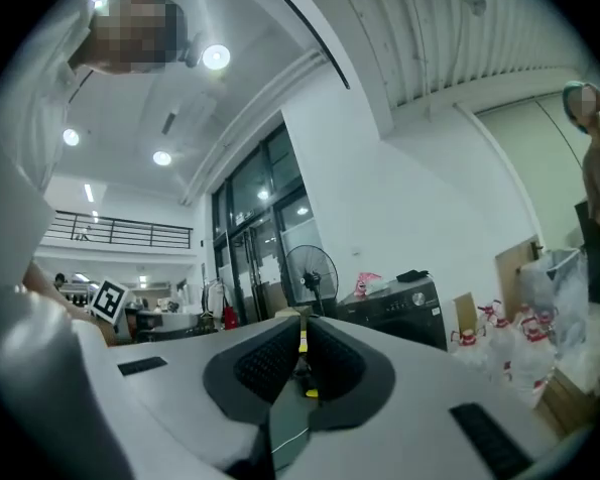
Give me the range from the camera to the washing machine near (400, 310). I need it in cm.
about 69 centimeters
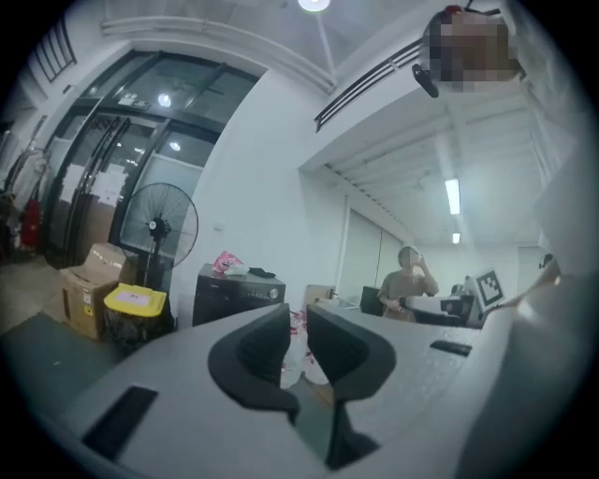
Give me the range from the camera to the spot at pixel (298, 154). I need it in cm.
about 206 centimeters
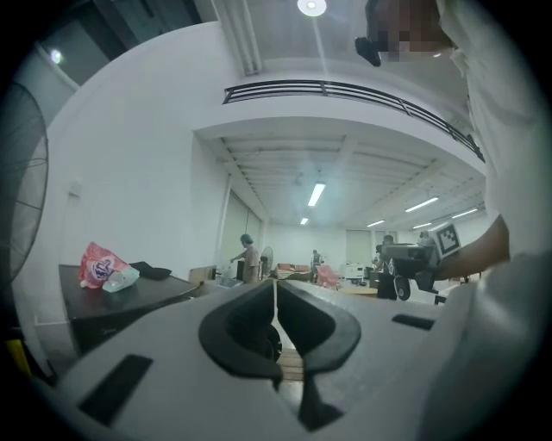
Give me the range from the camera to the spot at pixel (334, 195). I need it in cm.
about 350 centimeters
